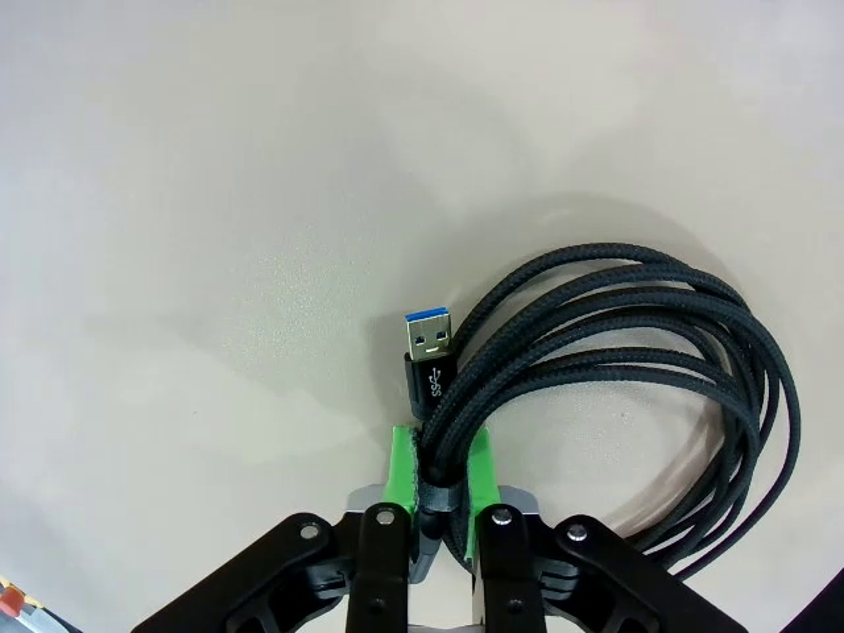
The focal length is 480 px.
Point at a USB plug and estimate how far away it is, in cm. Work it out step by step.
Position in the image: (429, 359)
Endpoints: (423, 311), (436, 406)
Apparent span = sqrt((436 - 423)^2 + (406 - 311)^2) = 96 px
Real span: about 2.7 cm
Depth = focal length * real span / apparent span = 480 * 2.7 / 96 = 13.5 cm
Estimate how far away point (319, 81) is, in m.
0.116
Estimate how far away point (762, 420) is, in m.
0.146
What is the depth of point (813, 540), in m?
0.173
